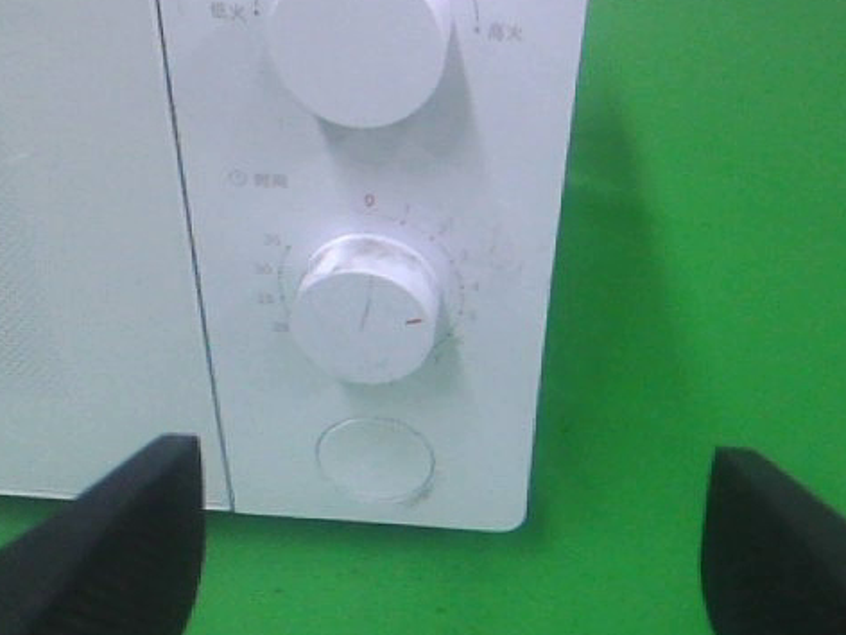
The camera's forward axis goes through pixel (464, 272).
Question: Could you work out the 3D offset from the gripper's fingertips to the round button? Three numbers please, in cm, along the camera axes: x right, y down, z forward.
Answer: (-2.6, 2.4, 14.3)

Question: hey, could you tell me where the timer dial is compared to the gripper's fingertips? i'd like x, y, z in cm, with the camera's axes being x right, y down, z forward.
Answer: (-2.6, -2.1, 9.8)

